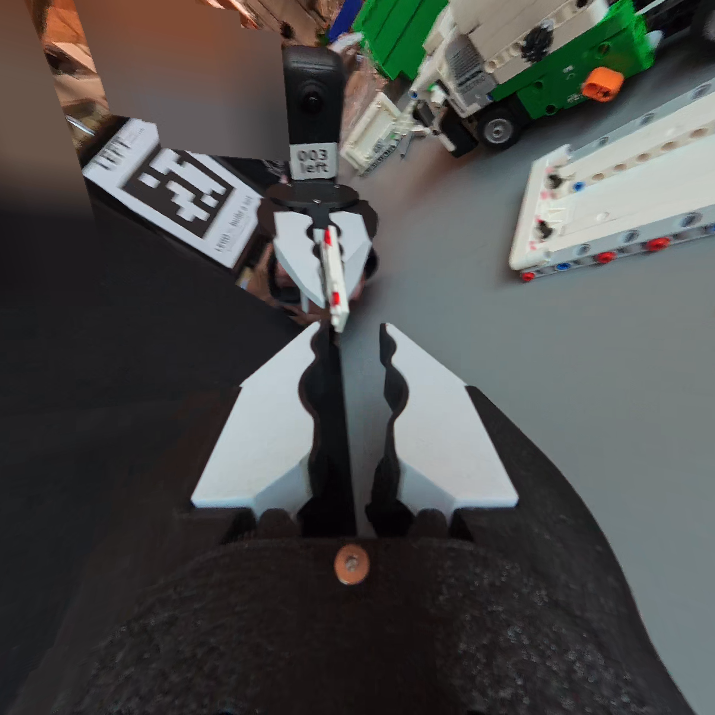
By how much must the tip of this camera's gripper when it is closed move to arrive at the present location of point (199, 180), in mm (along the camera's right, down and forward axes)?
(-318, -343, 454)

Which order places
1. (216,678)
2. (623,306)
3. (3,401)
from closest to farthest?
1. (216,678)
2. (623,306)
3. (3,401)

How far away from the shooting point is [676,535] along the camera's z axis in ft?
0.286

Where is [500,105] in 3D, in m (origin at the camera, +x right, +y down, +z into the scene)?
(0.093, -0.165, 0.196)

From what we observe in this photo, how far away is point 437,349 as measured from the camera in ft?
0.636

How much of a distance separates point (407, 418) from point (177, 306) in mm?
258

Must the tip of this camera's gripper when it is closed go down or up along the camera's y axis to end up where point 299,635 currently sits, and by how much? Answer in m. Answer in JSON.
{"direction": "down", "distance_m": 0.054}

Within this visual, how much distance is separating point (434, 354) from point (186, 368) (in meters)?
0.194

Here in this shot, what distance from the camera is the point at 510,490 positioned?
65 mm

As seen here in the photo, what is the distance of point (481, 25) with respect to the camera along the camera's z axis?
0.156 m

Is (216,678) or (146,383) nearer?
(216,678)

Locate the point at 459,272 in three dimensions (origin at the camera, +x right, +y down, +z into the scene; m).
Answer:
(0.070, -0.058, 0.206)

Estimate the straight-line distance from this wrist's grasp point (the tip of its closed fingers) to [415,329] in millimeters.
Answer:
80

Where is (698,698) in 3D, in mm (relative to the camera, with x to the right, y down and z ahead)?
(85, 85, 74)

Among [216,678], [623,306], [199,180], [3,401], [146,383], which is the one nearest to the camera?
[216,678]

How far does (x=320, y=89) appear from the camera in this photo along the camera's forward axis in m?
0.201

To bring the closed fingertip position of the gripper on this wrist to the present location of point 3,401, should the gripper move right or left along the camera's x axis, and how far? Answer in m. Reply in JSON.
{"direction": "left", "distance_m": 0.199}

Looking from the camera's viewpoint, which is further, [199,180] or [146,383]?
[199,180]

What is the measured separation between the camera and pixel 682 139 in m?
0.123

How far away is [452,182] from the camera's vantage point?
0.857 ft

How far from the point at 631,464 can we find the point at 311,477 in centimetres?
10.7

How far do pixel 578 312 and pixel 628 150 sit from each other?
0.079 m

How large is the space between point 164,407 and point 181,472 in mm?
174

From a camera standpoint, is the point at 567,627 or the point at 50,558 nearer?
the point at 567,627

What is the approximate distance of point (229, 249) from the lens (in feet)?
2.038

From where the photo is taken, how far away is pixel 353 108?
0.552 metres

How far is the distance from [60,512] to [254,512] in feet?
0.482
